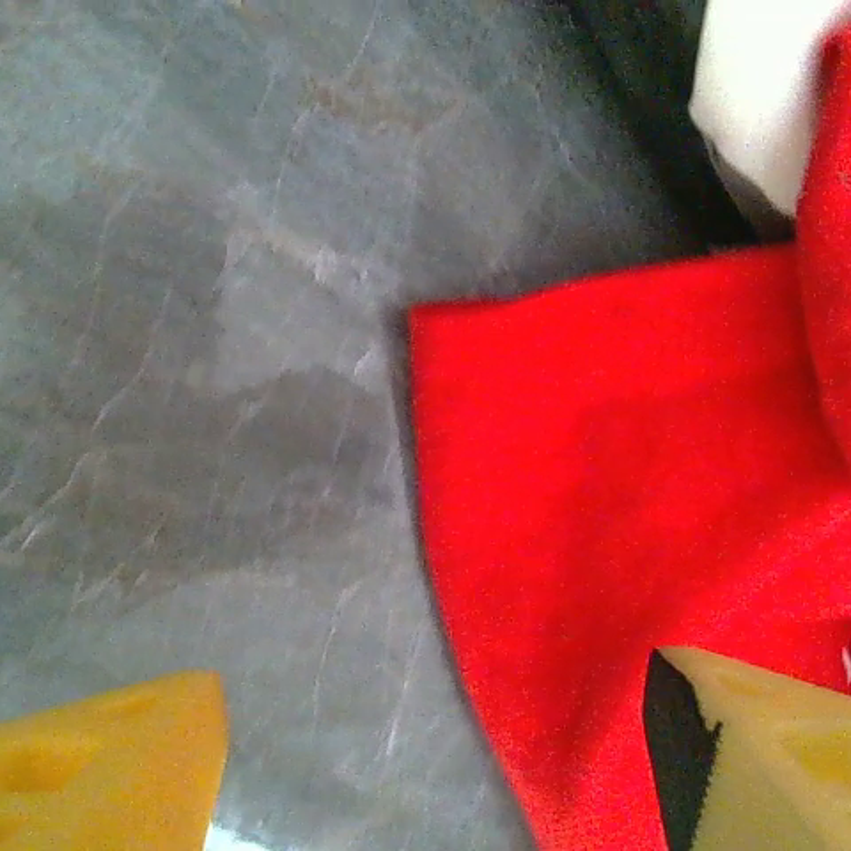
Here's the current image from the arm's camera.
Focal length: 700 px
### Work out how far left or right the red cloth located at (635, 470) is from the claw. Answer in metres. Use a full sentence.
The arm's lateral step to align the jaws with the red cloth located at (635, 470) is 0.037 metres to the right.

### Determine the axial distance between the fingertips and the red cloth located at (635, 470). Answer in metres. Use a full sentence.
Looking down the gripper's axis, the fingertips are behind the red cloth located at (635, 470) by 0.044 metres.

### Along the gripper frame's vertical axis, how far is the red cloth located at (635, 470) from where the gripper points (metres)? Use a full sentence.
On the wrist cam picture, the red cloth located at (635, 470) is away from where the fingers aim, vertically, by 0.008 metres up.

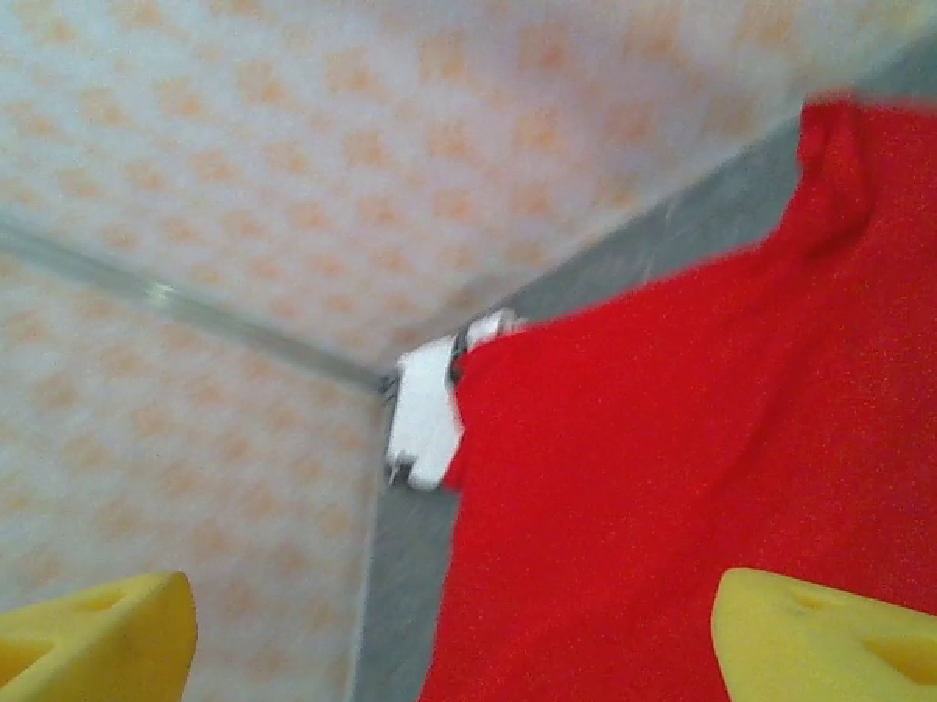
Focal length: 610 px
### Work out how far left or right the red cloth located at (741, 413) is from the claw. Answer in metres. Use a full sentence.
The arm's lateral step to align the jaws with the red cloth located at (741, 413) is 0.228 metres to the right.

### Determine the axial distance between the fingertips and the red cloth located at (741, 413). Answer in metres. Use a full sentence.
Looking down the gripper's axis, the fingertips are behind the red cloth located at (741, 413) by 0.346 metres.

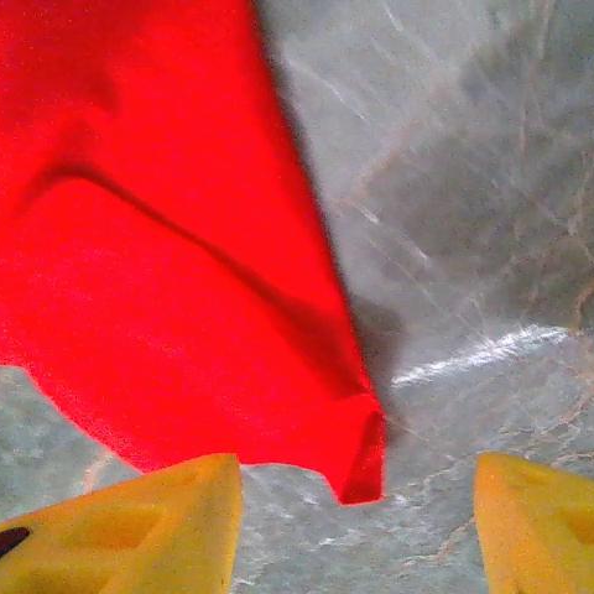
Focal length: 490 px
### Work out how far left or right the red cloth located at (142, 254) is from the claw. Answer in metres. Use a full sentence.
The arm's lateral step to align the jaws with the red cloth located at (142, 254) is 0.062 metres to the left.

### Determine the axial distance between the fingertips and the red cloth located at (142, 254). Answer in metres. Use a full sentence.
Looking down the gripper's axis, the fingertips are behind the red cloth located at (142, 254) by 0.063 metres.

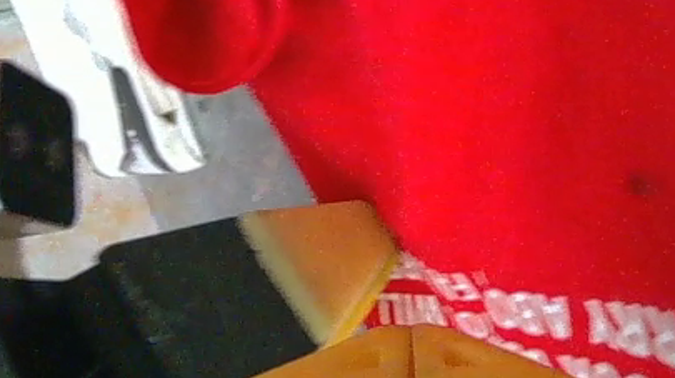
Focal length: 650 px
### Work out how far left or right the red cloth located at (639, 193) is from the claw. Answer in metres. Use a full sentence.
The arm's lateral step to align the jaws with the red cloth located at (639, 193) is 0.034 metres to the right.

### Determine the axial distance between the fingertips and the red cloth located at (639, 193). Answer in metres. Use a full sentence.
Looking down the gripper's axis, the fingertips are behind the red cloth located at (639, 193) by 0.015 metres.

